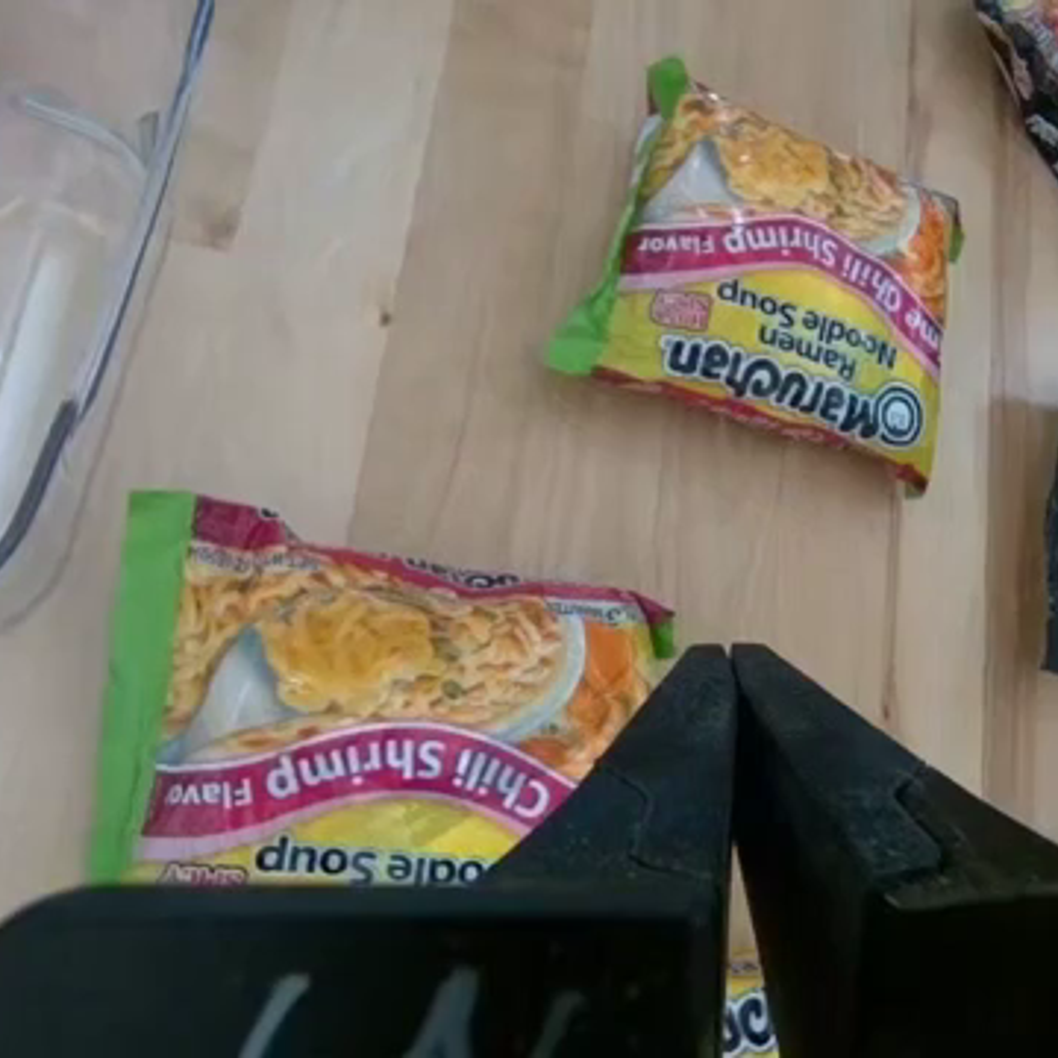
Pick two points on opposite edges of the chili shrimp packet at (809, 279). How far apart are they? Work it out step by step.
True size ≈ 11.9 cm
Opposite edges: (624, 217), (945, 325)
Size in pixels = √((945 − 624)² + (325 − 217)²) = 339 px
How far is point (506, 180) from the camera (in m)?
0.309
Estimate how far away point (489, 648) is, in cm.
24.2
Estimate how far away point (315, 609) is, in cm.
23.0
